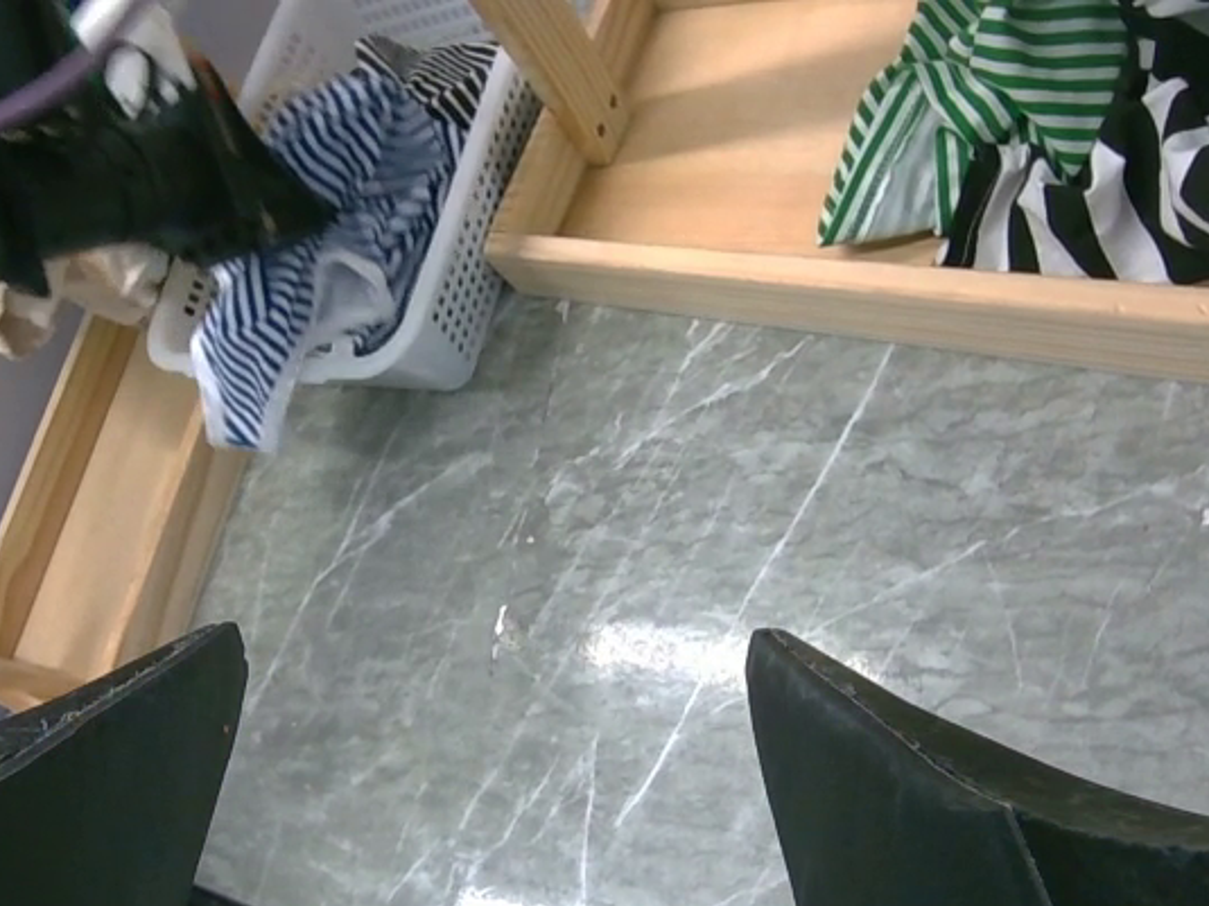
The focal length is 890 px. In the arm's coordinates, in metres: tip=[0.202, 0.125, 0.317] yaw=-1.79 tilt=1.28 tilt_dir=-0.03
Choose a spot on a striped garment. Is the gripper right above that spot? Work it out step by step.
Striped garment: at (1024, 68)
Spot straight below the gripper: (886, 785)
Error right in the image ≈ 0.110 m
Error up in the image ≈ 0.281 m
Image right, in the arm's axes = (cos(yaw), sin(yaw)) = (cos(-1.79), sin(-1.79)) = (-0.217, -0.976)
Image up, in the arm's axes = (-sin(yaw), cos(yaw)) = (0.976, -0.217)
Move = error right · image right + error up · image up = 0.110 · (-0.217, -0.976) + 0.281 · (0.976, -0.217) = (0.250, -0.168) m
Target = tip + move = (0.202, 0.125) + (0.250, -0.168) = (0.452, -0.043) m
Distance to move = √(0.250² + (-0.168)²) = 0.301 m
Lined up (within 0.02 m)? 0.301 ≥ 0.02, so no
